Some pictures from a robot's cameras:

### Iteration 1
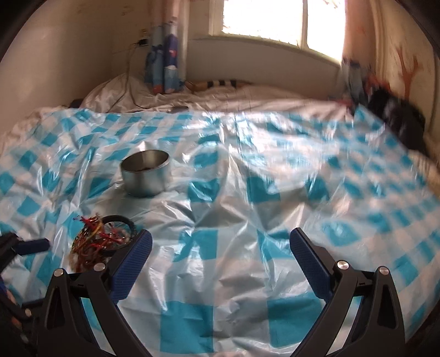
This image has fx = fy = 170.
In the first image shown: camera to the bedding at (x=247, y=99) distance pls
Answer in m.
0.837 metres


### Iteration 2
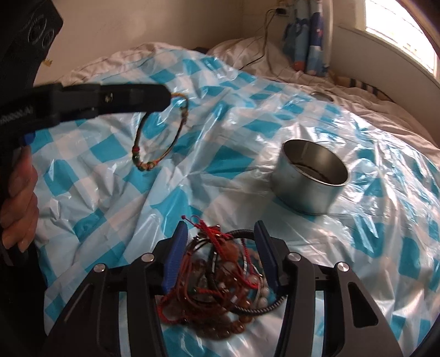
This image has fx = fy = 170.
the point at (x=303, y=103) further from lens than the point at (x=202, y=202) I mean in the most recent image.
yes

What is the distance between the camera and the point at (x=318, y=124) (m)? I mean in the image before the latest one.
0.606 metres

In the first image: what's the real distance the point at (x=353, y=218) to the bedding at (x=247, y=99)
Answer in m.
0.809 metres

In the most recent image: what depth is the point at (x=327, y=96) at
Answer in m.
0.518 metres

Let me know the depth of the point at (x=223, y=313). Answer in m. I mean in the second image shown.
0.100 metres

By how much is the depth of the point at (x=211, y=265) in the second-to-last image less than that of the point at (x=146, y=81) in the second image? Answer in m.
0.149 metres

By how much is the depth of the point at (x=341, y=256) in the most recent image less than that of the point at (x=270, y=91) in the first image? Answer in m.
0.772 metres

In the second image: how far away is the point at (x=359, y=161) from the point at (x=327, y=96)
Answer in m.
0.437 metres

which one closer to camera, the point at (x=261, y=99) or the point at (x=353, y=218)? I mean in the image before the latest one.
the point at (x=353, y=218)

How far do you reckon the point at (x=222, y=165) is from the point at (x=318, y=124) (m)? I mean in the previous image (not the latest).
0.542 metres

